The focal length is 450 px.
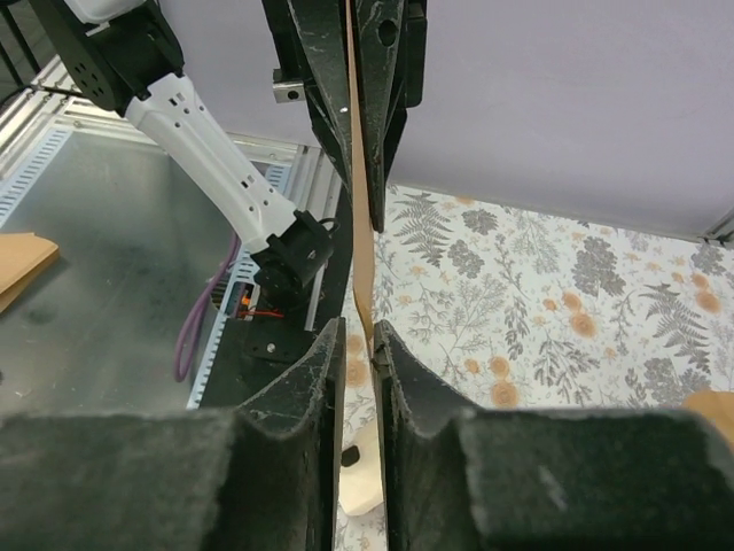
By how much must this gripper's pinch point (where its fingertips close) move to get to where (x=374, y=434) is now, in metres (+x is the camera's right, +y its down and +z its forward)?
(0.013, 0.166, 0.375)

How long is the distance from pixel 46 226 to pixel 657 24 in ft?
2.90

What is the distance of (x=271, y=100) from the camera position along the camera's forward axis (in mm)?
738

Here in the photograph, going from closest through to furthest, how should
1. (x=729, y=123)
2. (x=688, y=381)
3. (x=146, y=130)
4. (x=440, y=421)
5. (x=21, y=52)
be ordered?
(x=440, y=421), (x=146, y=130), (x=688, y=381), (x=729, y=123), (x=21, y=52)

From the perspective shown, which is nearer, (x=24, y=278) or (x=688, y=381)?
(x=24, y=278)

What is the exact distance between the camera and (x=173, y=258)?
0.64m

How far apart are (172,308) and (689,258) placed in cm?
84.1

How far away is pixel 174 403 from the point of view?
0.53 meters

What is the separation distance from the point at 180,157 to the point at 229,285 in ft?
0.72

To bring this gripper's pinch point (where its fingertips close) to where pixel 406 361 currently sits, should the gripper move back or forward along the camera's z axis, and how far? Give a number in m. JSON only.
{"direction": "back", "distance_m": 0.043}

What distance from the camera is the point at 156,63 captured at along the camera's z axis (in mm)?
427

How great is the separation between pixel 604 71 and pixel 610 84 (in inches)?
0.93

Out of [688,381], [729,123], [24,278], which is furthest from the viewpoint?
[729,123]

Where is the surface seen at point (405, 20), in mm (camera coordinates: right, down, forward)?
(17, -111, 193)

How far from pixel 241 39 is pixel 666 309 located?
77.4 cm

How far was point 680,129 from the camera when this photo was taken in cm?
69.5

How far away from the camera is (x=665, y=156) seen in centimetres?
73.8

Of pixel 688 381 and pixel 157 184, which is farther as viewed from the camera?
pixel 157 184

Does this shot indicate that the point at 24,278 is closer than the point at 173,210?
Yes

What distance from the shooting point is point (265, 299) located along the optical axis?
598 millimetres

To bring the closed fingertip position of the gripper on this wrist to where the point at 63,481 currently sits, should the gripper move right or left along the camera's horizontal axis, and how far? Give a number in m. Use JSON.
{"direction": "left", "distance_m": 0.019}

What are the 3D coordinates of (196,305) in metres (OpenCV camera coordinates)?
(-0.221, 0.038, 0.589)

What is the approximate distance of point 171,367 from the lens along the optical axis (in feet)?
1.82

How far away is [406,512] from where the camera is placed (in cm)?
6.4

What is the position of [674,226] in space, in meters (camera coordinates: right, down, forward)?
(0.598, -0.097, 0.858)

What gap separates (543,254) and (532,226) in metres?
0.06

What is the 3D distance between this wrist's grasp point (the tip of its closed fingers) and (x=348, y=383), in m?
0.44
